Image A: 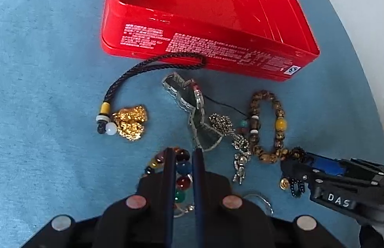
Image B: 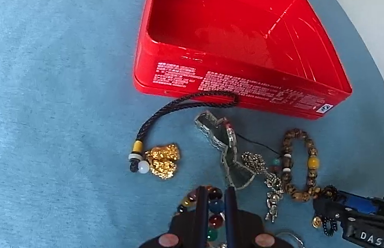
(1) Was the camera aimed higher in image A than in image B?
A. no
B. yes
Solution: A
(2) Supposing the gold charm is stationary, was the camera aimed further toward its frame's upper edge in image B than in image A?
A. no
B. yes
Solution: B
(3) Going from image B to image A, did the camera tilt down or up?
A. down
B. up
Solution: A
